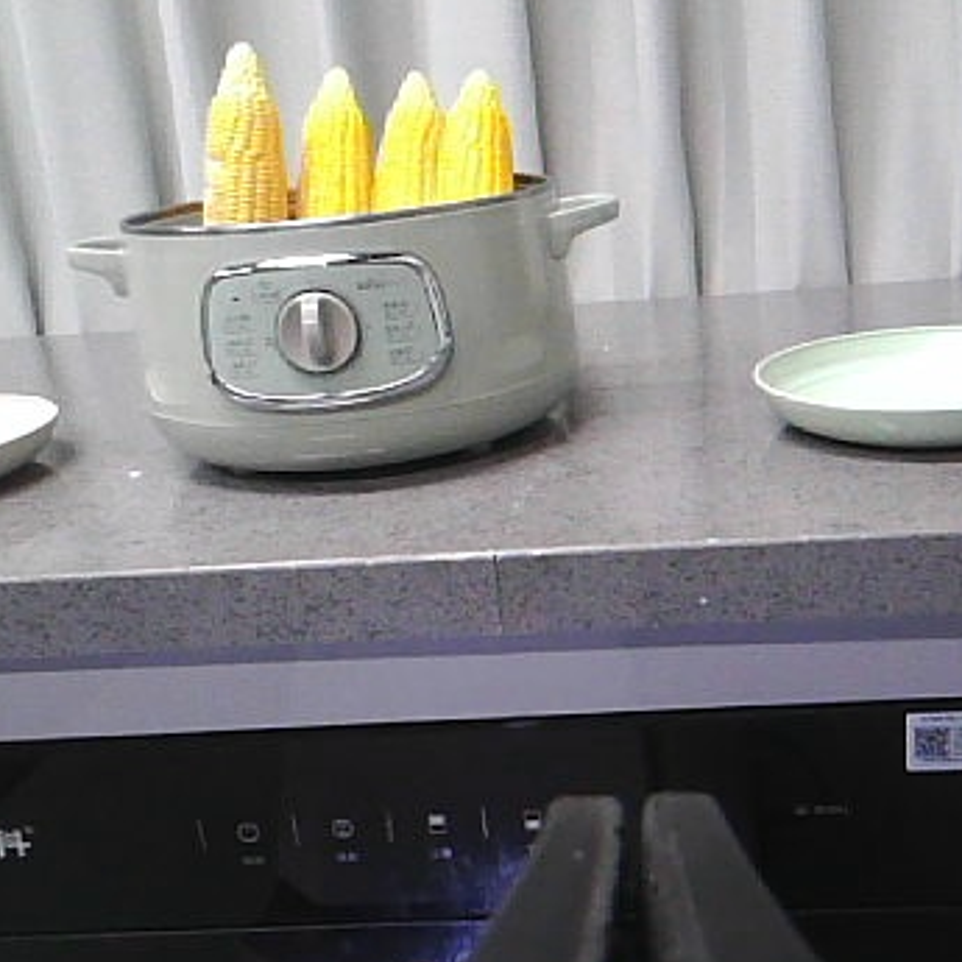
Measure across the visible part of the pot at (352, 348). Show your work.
True size ~ 12.2 cm
Opposite edges: (342, 219), (362, 464)
Apparent size = sqrt((362 - 342)**2 + (464 - 219)**2) = 246 px
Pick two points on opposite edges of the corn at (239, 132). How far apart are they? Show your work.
True size ~ 4.1 cm
Opposite edges: (207, 132), (280, 132)
Apparent size = 280 - 207 = 73 px
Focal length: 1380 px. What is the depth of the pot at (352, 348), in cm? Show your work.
Depth = focal length * true size / apparent size = 1380 * 12.2 / 246 = 68.4 cm
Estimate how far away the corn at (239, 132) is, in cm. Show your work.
Depth = focal length * true size / apparent size = 1380 * 4.1 / 73 = 77.5 cm
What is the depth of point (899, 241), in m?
1.188
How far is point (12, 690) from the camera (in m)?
0.667
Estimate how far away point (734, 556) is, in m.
0.603
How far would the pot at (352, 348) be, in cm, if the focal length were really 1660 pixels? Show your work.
Depth = focal length * true size / apparent size = 1660 * 12.2 / 246 = 82.3 cm
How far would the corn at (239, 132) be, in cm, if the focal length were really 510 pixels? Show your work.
Depth = focal length * true size / apparent size = 510 * 4.1 / 73 = 28.6 cm
